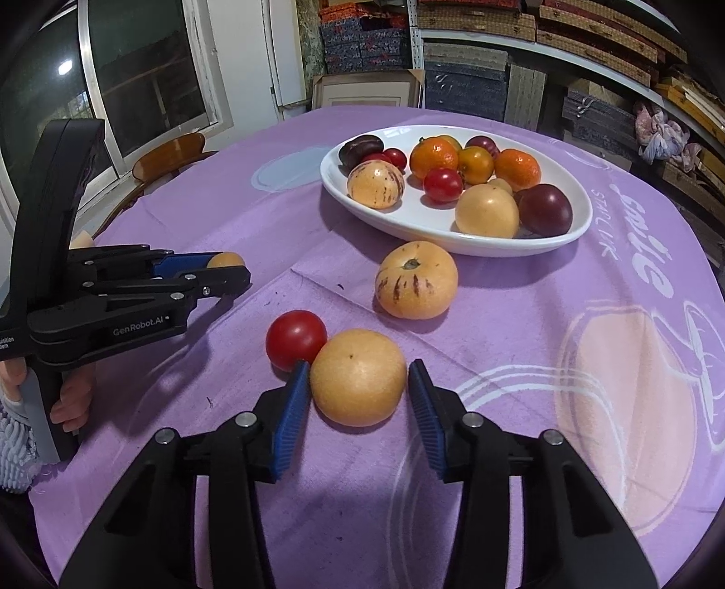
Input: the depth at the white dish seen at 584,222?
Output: 15 centimetres.
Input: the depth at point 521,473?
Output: 6 centimetres.
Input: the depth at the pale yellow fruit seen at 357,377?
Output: 11 centimetres.
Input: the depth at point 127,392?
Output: 14 centimetres.
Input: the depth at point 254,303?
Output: 18 centimetres.
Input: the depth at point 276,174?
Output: 33 centimetres.
